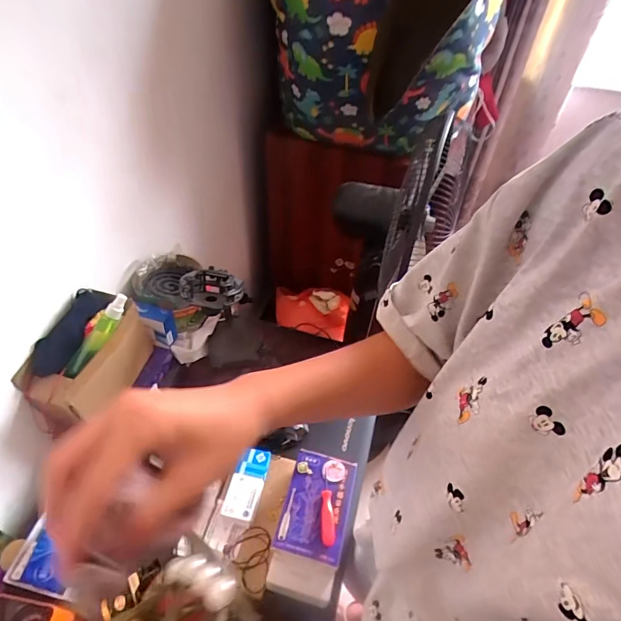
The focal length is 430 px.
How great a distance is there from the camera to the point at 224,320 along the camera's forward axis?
96.4 cm

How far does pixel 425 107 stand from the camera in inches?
40.64

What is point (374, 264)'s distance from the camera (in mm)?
1000

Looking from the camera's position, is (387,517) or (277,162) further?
(277,162)

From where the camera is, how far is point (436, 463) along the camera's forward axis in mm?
320

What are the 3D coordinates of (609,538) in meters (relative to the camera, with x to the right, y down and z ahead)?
(0.122, 0.093, 0.176)

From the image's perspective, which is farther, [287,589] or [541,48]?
[541,48]

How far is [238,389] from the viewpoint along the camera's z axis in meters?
0.304

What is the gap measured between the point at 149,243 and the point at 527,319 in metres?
1.188

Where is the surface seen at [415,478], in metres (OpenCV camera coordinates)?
(0.084, 0.135, 0.347)

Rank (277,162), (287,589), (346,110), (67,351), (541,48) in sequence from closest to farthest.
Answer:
(287,589), (67,351), (346,110), (277,162), (541,48)

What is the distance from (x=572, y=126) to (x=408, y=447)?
179.7 centimetres

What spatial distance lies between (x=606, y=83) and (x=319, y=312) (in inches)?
54.97

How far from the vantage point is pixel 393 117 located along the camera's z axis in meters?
1.016

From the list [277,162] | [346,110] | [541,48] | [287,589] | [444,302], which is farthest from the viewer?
[541,48]

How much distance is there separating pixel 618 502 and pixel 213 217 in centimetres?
127.0

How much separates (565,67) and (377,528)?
1.785 m

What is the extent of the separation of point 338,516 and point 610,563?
1.570ft

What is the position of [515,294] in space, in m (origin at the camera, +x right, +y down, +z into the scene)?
(0.131, -0.010, 0.276)

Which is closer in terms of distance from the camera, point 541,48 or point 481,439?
point 481,439

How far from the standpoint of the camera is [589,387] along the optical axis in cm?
22.5

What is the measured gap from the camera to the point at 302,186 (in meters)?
1.286

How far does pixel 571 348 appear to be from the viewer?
0.235 metres
